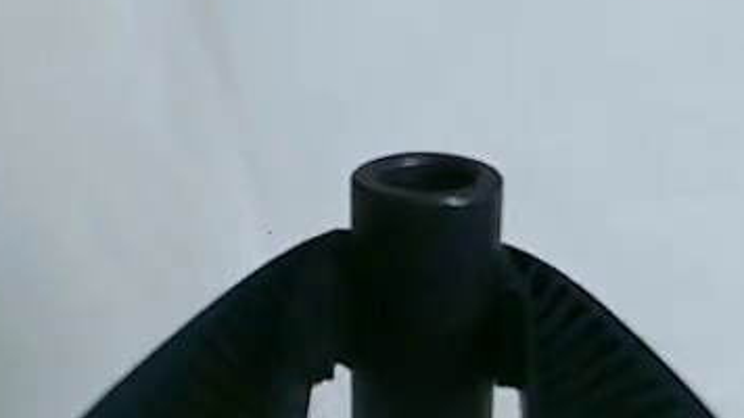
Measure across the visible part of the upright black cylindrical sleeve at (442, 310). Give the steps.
Actual size ≈ 2.1 cm
Opposite edges: (346, 303), (503, 315)
Size in the image = √((503 − 346)² + (315 − 303)²) = 157 px
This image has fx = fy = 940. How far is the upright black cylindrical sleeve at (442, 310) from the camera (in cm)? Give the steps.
Depth = focal length × actual size ÷ size in the image = 940 × 2.1 ÷ 157 = 12.6 cm
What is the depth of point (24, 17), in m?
0.28
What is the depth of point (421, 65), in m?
0.30
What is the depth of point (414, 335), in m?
0.12
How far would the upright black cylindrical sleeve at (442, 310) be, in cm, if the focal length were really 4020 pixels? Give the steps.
Depth = focal length × actual size ÷ size in the image = 4020 × 2.1 ÷ 157 = 53.8 cm
